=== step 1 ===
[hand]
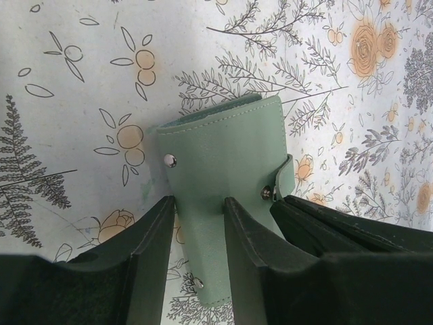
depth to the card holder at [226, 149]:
15 centimeters
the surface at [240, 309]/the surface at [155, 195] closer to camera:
The surface at [240, 309]
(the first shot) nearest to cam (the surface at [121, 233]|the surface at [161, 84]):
The surface at [121, 233]
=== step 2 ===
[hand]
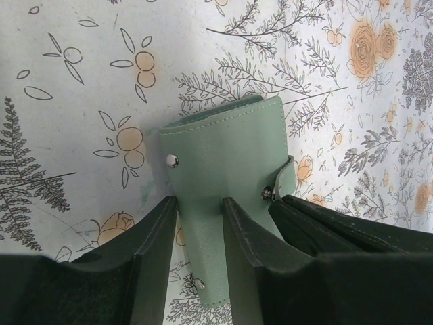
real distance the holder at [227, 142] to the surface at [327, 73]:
12 centimeters
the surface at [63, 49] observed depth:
11 centimeters
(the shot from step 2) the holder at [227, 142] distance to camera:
15 centimeters
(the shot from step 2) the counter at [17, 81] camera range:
11 centimeters
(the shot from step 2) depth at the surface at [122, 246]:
8 centimeters
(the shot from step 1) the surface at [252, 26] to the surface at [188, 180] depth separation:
3 centimeters
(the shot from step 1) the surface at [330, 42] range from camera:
22 centimeters
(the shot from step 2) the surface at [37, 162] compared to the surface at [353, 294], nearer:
The surface at [353, 294]
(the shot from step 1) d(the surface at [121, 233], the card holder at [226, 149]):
7 centimeters
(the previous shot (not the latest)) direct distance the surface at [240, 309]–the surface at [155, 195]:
7 centimeters
